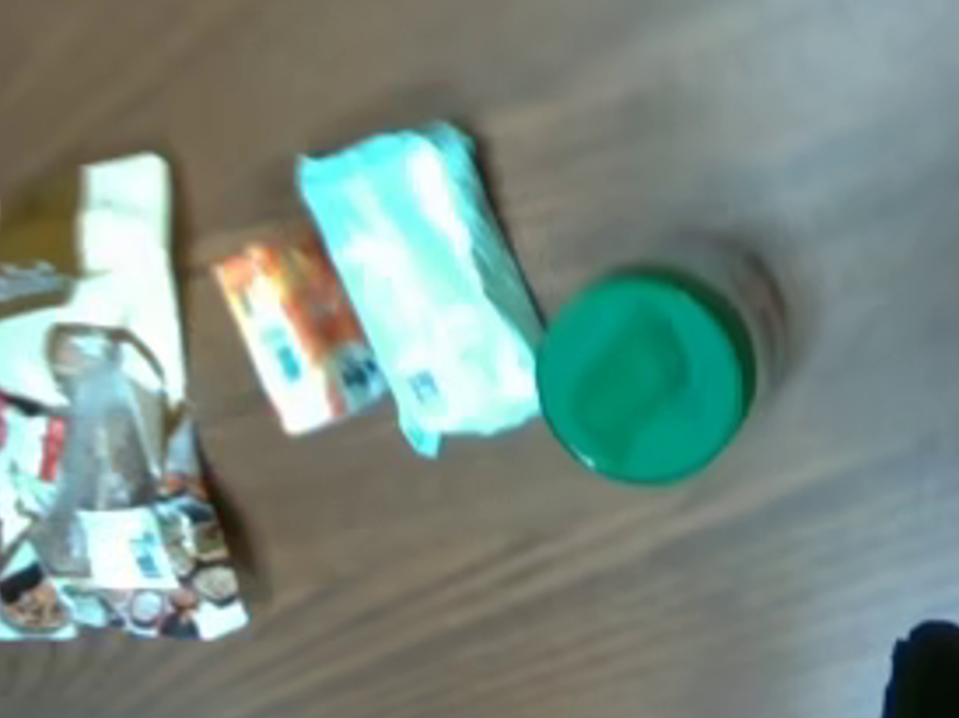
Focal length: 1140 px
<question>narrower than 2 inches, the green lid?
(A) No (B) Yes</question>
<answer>A</answer>
